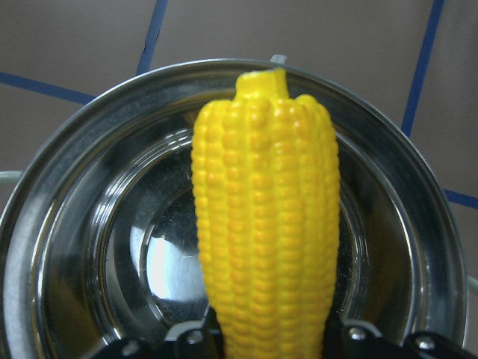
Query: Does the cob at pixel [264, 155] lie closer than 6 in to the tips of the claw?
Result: Yes.
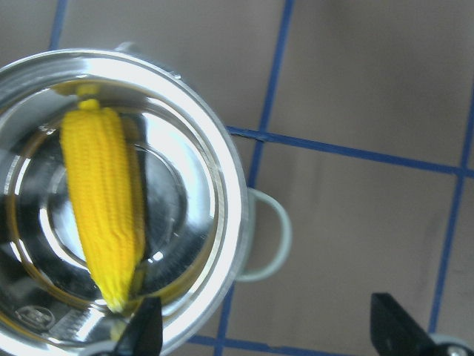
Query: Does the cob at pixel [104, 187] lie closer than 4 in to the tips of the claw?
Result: No.
